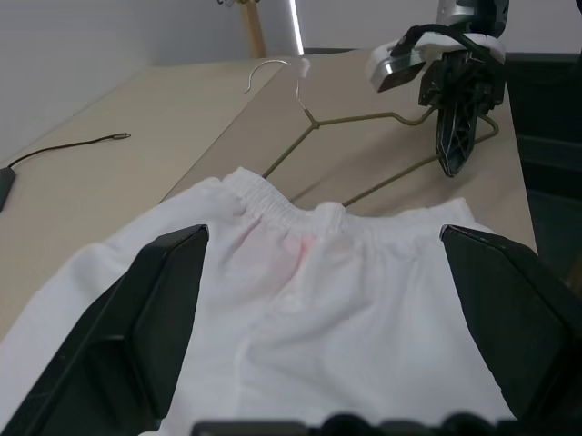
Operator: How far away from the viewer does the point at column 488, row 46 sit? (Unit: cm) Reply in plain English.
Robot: 29.7 cm, roughly.
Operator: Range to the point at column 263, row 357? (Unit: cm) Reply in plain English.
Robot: 23.6 cm.
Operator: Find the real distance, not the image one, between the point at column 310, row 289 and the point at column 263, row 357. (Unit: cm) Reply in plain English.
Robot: approx 6.3 cm
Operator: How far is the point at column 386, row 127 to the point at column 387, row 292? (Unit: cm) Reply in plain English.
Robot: Best guess: 26.6 cm.
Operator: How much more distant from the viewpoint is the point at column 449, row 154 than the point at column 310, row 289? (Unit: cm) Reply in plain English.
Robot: 4.6 cm behind.
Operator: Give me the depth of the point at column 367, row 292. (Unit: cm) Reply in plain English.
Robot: It's 26.7 cm away.
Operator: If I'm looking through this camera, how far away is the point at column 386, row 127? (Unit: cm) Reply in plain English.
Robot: Approximately 45.9 cm.
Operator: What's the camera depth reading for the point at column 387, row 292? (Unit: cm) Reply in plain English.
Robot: Roughly 26.3 cm from the viewpoint.
